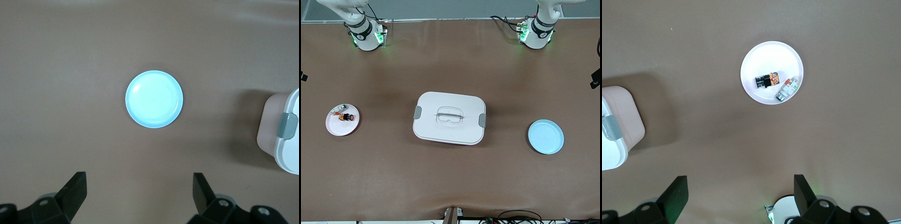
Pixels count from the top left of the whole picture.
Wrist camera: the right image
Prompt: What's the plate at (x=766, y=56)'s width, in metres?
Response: roughly 0.19 meters

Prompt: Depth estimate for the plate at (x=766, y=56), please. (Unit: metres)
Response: roughly 0.53 meters

